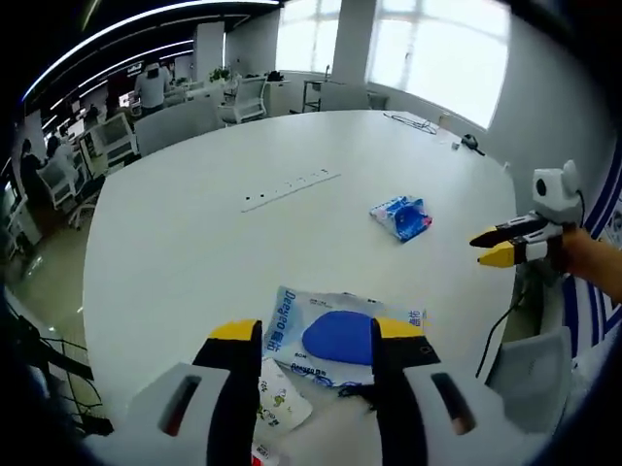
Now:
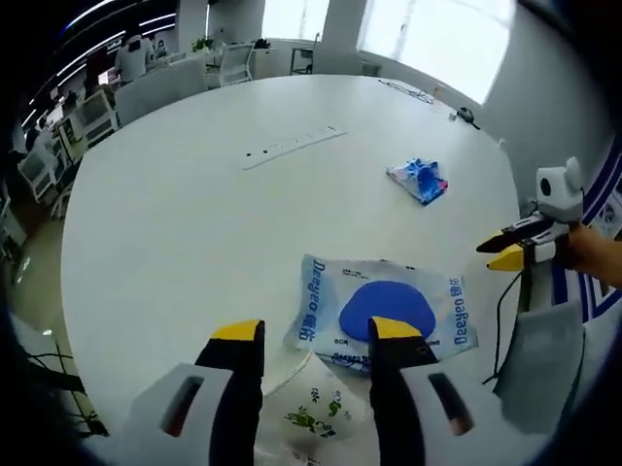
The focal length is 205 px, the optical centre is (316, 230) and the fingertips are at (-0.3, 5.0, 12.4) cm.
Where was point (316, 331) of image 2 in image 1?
[281, 345]
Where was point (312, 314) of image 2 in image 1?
[280, 331]
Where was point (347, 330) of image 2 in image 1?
[307, 347]
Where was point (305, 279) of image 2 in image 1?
[277, 304]
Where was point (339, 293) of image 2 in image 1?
[305, 318]
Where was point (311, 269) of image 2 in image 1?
[283, 297]
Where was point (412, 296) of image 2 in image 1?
[368, 326]
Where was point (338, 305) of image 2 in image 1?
[303, 327]
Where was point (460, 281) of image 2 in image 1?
[421, 314]
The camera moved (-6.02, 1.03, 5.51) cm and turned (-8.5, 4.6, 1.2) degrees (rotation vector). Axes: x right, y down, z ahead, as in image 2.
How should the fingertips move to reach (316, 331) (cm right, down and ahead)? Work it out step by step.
Same point in image 1: (281, 345)
Lens distortion: too large to triangulate
Depth by eye ≈ 18.6 cm
Right of the camera ≈ 0.0 cm
Down from the camera ≈ 10.0 cm
From the fingertips = (right, down, depth) − fingertips = (0.0, 10.0, 18.6) − (-0.3, 5.0, 12.4) = (0.3, 5.0, 6.2) cm
Between the fingers? no
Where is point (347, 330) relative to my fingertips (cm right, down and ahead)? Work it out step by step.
Same point in image 1: (307, 347)
Lens distortion: too large to triangulate
Depth by eye ≈ 18.8 cm
Right of the camera ≈ 3.1 cm
Down from the camera ≈ 10.1 cm
From the fingertips = (right, down, depth) − fingertips = (3.1, 10.1, 18.8) − (-0.3, 5.0, 12.4) = (3.4, 5.1, 6.4) cm
Between the fingers? no
